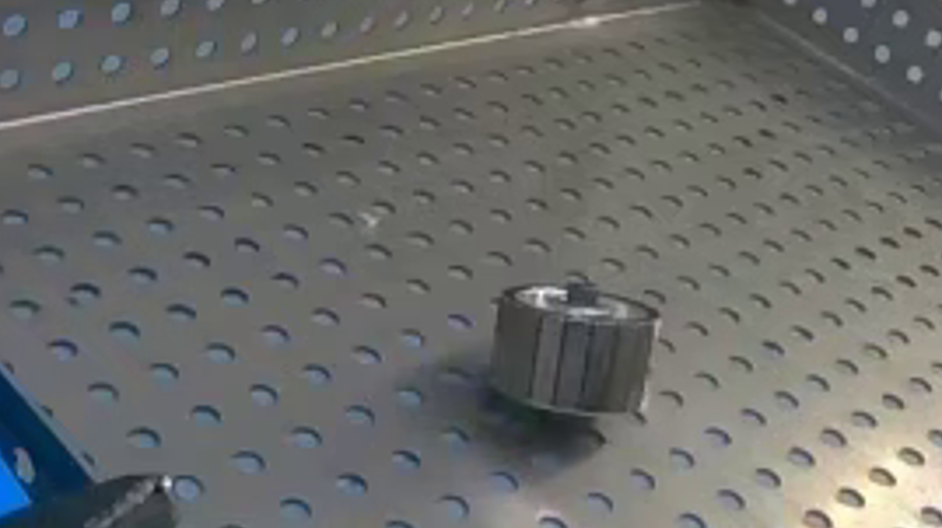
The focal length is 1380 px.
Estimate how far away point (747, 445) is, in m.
0.315
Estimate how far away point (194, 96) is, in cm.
35.7
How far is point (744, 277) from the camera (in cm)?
37.0
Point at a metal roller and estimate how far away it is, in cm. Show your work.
Pixel: (572, 354)
Edges: (494, 336), (651, 355)
Apparent size = sqrt((651 - 494)**2 + (355 - 336)**2) = 158 px
Real size ~ 3.3 cm
Distance = focal length * real size / apparent size = 1380 * 3.3 / 158 = 28.8 cm
